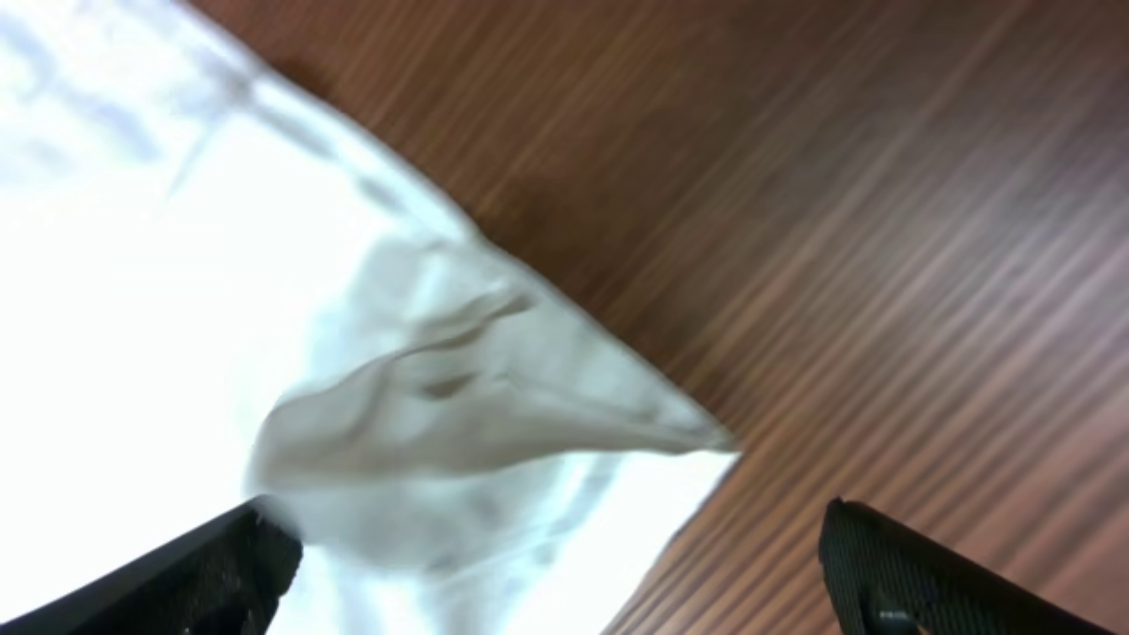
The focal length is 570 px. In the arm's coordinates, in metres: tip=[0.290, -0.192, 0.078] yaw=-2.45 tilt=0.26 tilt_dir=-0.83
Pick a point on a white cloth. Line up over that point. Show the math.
White cloth: pixel (279, 337)
Where the gripper would land: (563, 378)
Error right in the picture ≈ -0.092 m
Error up in the picture ≈ 0.011 m
Picture right, in the arm's axes = (cos(yaw), sin(yaw)) = (cos(-2.45), sin(-2.45)) = (-0.770, -0.638)
Picture up, in the arm's axes = (-sin(yaw), cos(yaw)) = (0.638, -0.770)
Move = error right × picture right + error up × picture up = -0.092 × (-0.770, -0.638) + 0.011 × (0.638, -0.770) = (0.078, 0.050) m
Goal = tip + move = (0.290, -0.192) + (0.078, 0.050) = (0.368, -0.142) m
Distance to move = √(0.078² + 0.050²) = 0.093 m
Lined up before moving (within 0.02 m)? 0.093 ≥ 0.02, so no
